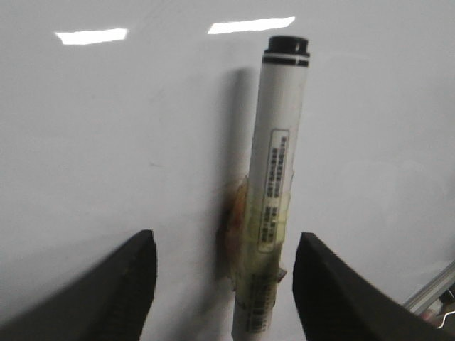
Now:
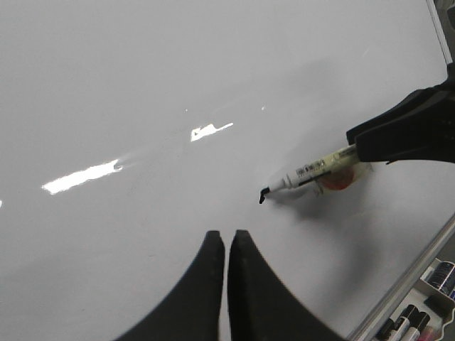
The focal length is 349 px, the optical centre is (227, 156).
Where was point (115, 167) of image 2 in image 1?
out of view
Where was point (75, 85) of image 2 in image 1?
out of view
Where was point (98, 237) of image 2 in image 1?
[57, 99]
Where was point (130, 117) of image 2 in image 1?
out of view
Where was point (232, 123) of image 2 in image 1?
out of view
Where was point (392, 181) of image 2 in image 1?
out of view
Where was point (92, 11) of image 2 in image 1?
out of view
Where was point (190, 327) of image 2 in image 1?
on the gripper
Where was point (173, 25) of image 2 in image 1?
out of view
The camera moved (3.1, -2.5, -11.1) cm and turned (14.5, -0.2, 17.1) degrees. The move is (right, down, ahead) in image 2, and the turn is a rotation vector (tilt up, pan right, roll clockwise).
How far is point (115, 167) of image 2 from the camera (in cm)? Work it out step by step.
Same point in image 1: out of view, so can't triangulate
Depth by eye ≈ 21.5 cm
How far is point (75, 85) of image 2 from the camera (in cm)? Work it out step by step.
Same point in image 1: out of view, so can't triangulate
Depth by eye ≈ 20.7 cm
